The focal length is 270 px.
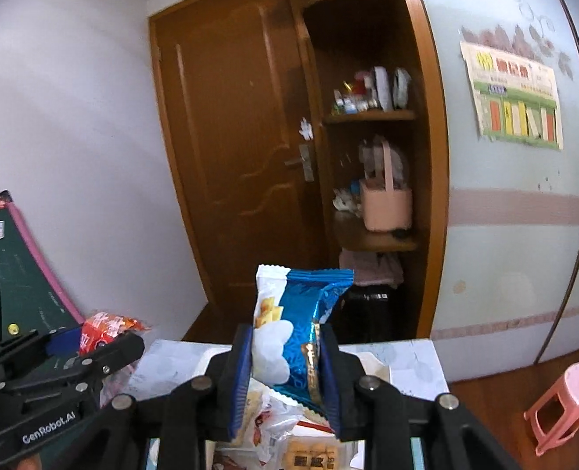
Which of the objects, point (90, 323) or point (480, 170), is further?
point (480, 170)

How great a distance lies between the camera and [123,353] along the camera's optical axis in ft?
0.439

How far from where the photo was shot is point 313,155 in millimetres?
1325

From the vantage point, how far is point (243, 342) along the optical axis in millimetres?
97

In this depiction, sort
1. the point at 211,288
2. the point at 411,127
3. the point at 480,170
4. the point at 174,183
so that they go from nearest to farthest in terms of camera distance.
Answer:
1. the point at 480,170
2. the point at 411,127
3. the point at 174,183
4. the point at 211,288

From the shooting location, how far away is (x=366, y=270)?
3.716ft

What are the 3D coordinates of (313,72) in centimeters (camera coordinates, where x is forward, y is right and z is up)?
(113.9, 12.0, 79.9)

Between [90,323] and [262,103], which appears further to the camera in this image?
[262,103]

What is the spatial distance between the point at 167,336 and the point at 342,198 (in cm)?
119.3

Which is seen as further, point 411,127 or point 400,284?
point 400,284

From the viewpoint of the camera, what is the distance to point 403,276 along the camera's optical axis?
3.500ft

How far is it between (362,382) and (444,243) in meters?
0.789

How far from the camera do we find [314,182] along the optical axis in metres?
1.382

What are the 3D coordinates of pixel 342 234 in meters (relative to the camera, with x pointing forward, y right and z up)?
(0.983, 0.195, 0.005)

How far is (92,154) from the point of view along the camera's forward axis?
2.916 ft

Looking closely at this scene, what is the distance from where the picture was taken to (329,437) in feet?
0.951

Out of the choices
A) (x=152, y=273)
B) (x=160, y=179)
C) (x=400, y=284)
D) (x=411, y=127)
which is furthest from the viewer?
(x=160, y=179)

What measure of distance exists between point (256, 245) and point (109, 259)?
0.848 m

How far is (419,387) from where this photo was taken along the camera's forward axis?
0.377m

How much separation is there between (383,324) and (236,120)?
4.139 ft

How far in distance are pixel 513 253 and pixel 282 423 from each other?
0.907 meters

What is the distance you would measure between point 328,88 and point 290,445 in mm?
1352

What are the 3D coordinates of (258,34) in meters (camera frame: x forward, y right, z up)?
(1.117, -0.153, 1.060)
